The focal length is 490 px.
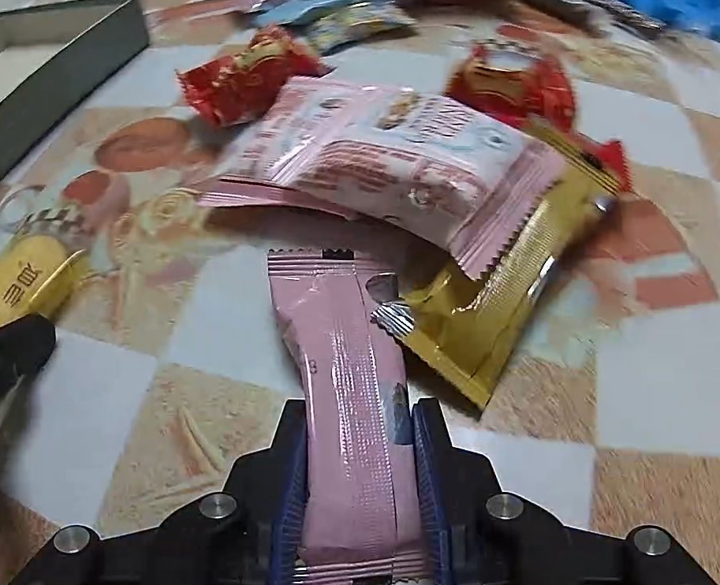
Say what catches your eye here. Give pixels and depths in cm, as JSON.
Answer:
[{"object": "gold packet", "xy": [504, 287], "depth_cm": 12.9}, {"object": "pink bar", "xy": [352, 421], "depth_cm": 10.9}]

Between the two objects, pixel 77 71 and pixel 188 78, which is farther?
pixel 77 71

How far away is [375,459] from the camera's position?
10.5 cm

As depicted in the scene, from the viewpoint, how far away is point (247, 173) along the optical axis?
6.39 inches

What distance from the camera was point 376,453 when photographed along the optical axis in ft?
0.345

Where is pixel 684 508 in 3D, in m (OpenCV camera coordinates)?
(0.092, 0.061, 0.105)

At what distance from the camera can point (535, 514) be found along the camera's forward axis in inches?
2.88

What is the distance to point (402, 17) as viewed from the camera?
242 millimetres

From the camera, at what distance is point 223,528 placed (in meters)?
0.071

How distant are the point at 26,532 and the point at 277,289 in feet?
0.364

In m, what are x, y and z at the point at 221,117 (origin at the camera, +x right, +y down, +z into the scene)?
(-0.058, -0.073, 0.188)

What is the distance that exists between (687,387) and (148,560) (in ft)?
0.490

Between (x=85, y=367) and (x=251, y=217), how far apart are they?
3.09 inches

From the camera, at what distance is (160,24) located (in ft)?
0.917

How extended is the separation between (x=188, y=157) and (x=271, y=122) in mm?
45

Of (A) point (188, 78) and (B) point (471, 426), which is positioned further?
(A) point (188, 78)

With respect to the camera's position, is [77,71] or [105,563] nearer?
[105,563]

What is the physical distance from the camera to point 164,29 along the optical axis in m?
0.275
